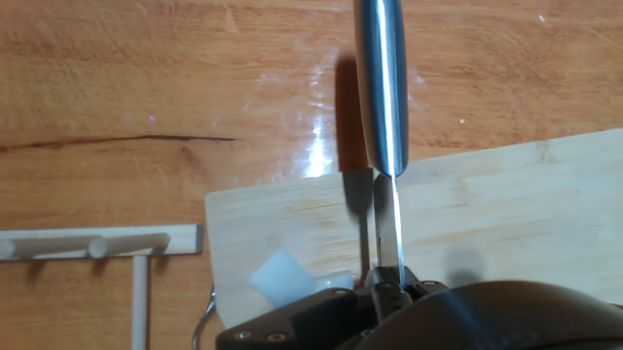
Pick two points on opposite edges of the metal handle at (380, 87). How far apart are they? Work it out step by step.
Actual span ≈ 1.9 cm
Edges: (359, 89), (406, 86)
Apparent span = √((406 − 359)² + (89 − 86)²) = 47 px
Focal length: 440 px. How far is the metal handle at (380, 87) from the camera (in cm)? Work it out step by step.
Distance = focal length × actual span ÷ apparent span = 440 × 1.9 ÷ 47 = 17.8 cm
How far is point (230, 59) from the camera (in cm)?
33.2
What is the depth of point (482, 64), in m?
0.335
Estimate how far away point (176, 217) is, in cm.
31.6
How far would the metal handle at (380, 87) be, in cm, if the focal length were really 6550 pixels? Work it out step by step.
Distance = focal length × actual span ÷ apparent span = 6550 × 1.9 ÷ 47 = 264.8 cm
